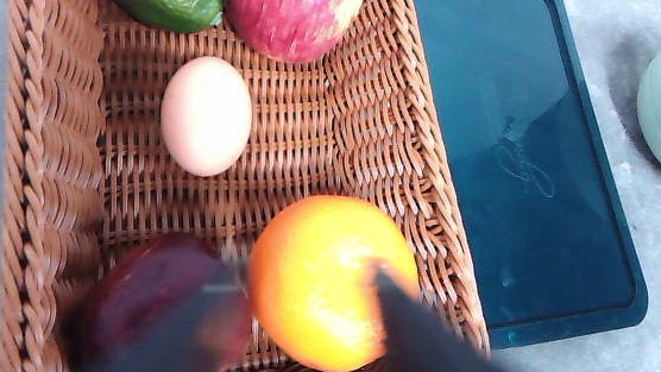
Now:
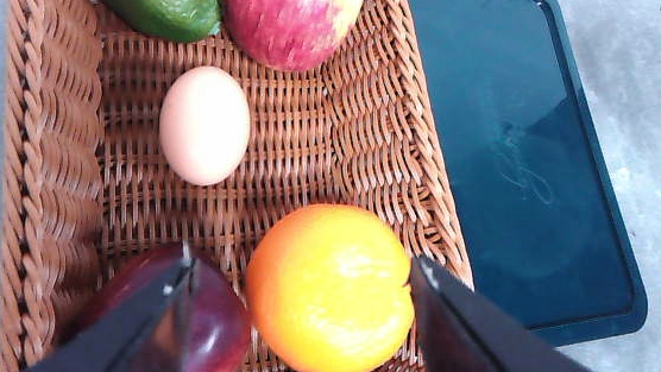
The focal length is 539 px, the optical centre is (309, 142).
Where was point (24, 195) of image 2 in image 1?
[25, 184]
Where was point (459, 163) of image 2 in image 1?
[460, 155]
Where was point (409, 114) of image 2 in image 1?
[411, 106]
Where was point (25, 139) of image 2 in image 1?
[26, 128]
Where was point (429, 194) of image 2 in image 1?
[431, 186]
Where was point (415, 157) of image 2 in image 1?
[417, 149]
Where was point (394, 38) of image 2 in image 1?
[396, 30]
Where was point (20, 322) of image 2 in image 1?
[21, 311]
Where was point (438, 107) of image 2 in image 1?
[439, 99]
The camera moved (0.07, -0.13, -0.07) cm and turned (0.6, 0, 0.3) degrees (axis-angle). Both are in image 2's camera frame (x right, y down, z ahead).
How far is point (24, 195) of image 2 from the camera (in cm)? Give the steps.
Match in image 1: (25, 184)
Lens distortion: small
With the camera's turn undone = (25, 184) rotated by (-0.6, 0, -0.3) degrees = (25, 191)
Disparity in y = 191 - 195 = -4 px, too small to triangulate
Estimated depth ≈ 20.0 cm
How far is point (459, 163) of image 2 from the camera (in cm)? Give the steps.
Match in image 1: (460, 155)
Lens distortion: small
With the camera's turn undone = (460, 155) rotated by (-0.6, 0, -0.3) degrees = (460, 160)
Disparity in y = 160 - 163 = -3 px, too small to triangulate
Estimated depth ≈ 35.9 cm
